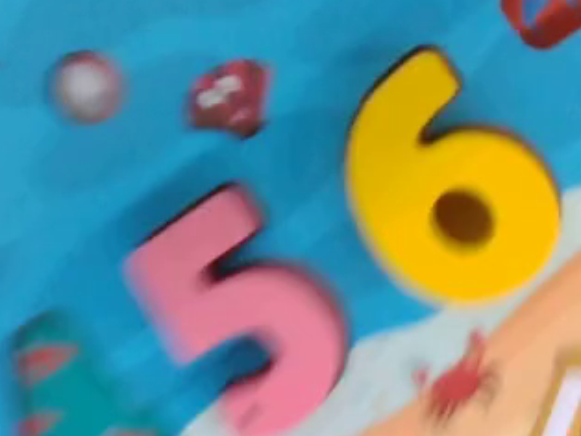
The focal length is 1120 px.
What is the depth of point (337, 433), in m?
0.200
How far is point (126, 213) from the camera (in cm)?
19.8
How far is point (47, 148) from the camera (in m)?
0.201
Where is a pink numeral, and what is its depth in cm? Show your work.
Location: (271, 300)
Edges: (168, 225), (316, 405)
Apparent size = √((316 − 168)² + (405 − 225)²) = 233 px
True size ≈ 4.0 cm
Depth = focal length × true size / apparent size = 1120 × 4.0 / 233 = 19.2 cm
